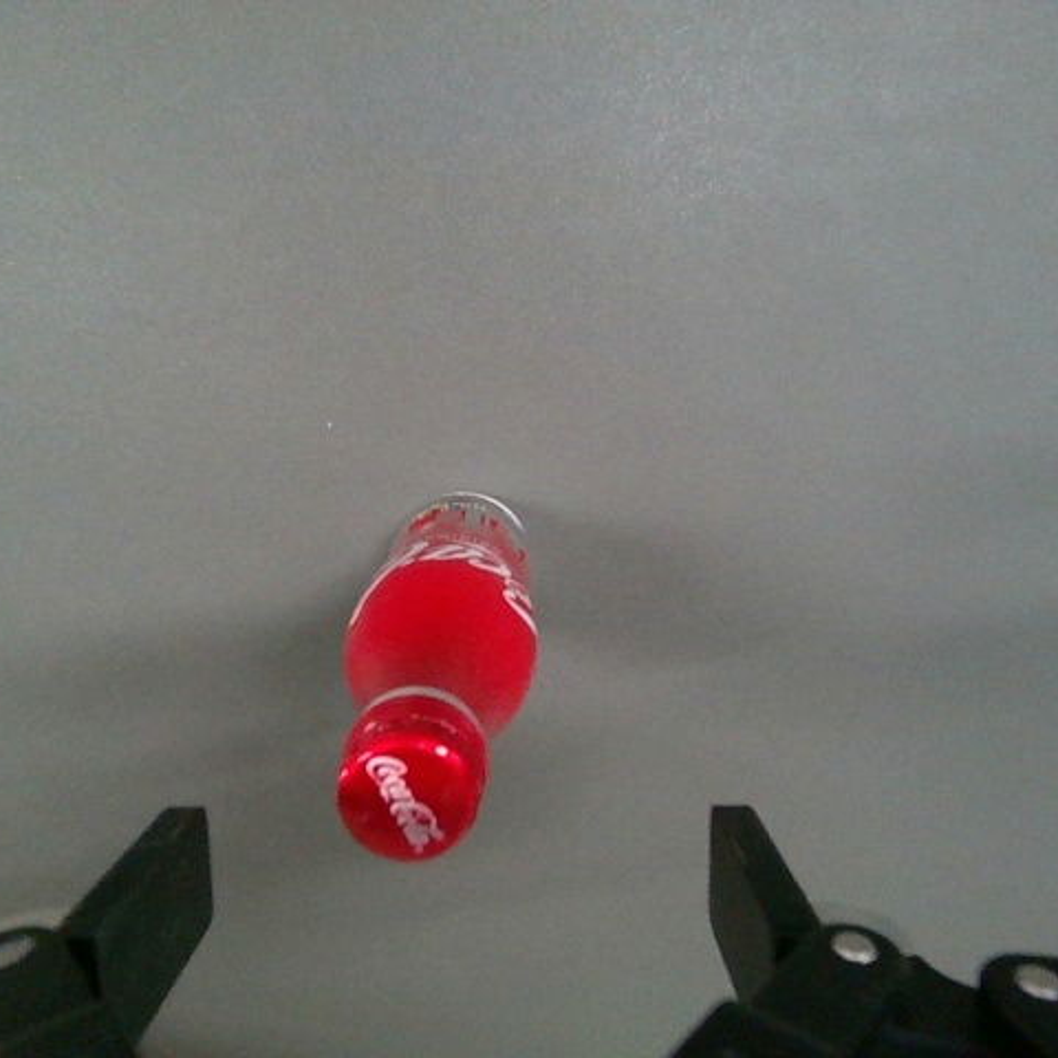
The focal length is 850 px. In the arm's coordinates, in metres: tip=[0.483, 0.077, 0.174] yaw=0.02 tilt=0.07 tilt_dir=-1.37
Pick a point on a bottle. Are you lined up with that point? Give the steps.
Bottle: at (441, 646)
Where the gripper would land: (450, 822)
Error right in the image ~ -0.004 m
Error up in the image ~ 0.020 m
Image right, in the arm's axes = (cos(yaw), sin(yaw)) = (cos(0.02), sin(0.02)) = (1.000, 0.020)
Image up, in the arm's axes = (-sin(yaw), cos(yaw)) = (-0.020, 1.000)
Move = error right * image right + error up * image up = -0.004 * (1.000, 0.020) + 0.020 * (-0.020, 1.000) = (-0.004, 0.020) m
Goal = tip + move = (0.483, 0.077) + (-0.004, 0.020) = (0.479, 0.097) m
Distance to move = sqrt((-0.004)**2 + 0.020**2) = 0.02040 m
Lined up (within 0.02 m)? 0.02040 >= 0.02, so no
